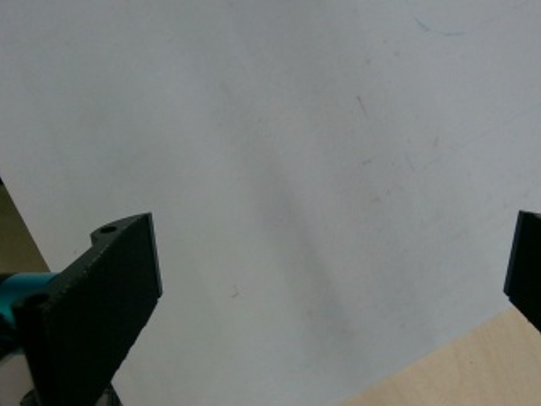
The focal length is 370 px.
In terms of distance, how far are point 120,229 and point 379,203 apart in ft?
0.665

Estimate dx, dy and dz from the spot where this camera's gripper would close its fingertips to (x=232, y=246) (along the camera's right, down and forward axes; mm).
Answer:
(-41, 23, 141)

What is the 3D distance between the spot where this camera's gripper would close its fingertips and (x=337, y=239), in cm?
14.8

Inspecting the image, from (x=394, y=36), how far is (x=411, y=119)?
0.197 feet

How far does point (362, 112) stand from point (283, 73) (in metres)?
0.062

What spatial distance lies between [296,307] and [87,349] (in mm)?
196

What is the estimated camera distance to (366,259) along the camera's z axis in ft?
0.839

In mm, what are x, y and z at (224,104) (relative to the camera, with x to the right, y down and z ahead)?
(-31, -67, 253)

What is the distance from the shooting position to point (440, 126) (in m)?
0.258

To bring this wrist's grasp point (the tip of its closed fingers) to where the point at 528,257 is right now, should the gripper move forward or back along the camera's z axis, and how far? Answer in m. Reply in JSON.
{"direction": "back", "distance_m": 0.024}

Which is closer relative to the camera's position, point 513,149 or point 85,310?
point 85,310

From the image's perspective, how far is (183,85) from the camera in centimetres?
25.2

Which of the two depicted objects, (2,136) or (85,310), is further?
(2,136)

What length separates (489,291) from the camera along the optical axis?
0.259m

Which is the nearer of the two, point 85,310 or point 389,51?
point 85,310

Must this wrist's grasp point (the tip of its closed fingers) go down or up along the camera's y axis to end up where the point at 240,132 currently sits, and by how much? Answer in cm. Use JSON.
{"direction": "up", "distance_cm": 5.4}

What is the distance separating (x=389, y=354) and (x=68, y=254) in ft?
0.755

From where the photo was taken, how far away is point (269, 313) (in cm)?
25.3

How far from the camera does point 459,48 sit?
10.12 inches

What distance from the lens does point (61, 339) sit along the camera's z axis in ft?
0.209

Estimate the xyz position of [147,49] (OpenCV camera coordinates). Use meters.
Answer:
(-0.082, -0.103, 0.251)

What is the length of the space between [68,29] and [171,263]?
169 millimetres

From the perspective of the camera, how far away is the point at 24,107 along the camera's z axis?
250 millimetres

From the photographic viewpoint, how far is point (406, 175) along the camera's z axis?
257 millimetres

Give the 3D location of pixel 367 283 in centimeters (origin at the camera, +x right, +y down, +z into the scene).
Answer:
(6.9, 5.7, 25.6)
